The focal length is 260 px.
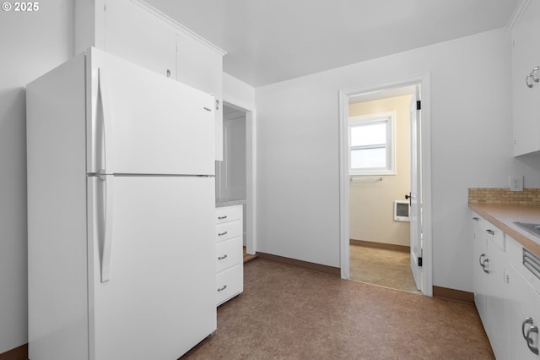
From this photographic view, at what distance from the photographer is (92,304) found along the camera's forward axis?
1.14m

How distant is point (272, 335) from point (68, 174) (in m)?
1.62

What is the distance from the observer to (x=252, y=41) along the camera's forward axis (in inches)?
96.2

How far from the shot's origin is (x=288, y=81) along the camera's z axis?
3.37m

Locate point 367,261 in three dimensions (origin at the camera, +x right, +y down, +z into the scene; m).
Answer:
(1.34, 1.12, 3.53)

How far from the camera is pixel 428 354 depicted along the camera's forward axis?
1629 millimetres

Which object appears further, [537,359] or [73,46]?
[73,46]

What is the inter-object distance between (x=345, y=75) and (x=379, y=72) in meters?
0.37

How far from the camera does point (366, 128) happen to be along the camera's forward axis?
4363mm

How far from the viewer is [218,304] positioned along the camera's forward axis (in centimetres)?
220

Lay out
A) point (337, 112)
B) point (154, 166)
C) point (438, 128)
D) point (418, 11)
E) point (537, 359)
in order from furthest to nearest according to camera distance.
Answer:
point (337, 112) > point (438, 128) > point (418, 11) > point (154, 166) > point (537, 359)

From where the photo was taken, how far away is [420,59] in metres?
2.51

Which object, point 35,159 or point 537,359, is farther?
point 35,159

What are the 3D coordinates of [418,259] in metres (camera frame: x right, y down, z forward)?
(1.51, 0.80, 2.60)

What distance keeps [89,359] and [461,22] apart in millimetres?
3307

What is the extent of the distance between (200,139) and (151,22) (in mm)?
1092

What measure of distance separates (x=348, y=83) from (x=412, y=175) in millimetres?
1322

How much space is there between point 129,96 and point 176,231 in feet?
2.53

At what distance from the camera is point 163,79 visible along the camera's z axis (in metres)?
1.46

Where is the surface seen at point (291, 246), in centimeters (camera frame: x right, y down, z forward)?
(28, 86, 333)

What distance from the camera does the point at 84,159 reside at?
3.82ft

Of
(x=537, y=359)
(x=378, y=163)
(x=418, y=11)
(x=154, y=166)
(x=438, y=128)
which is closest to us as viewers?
(x=537, y=359)
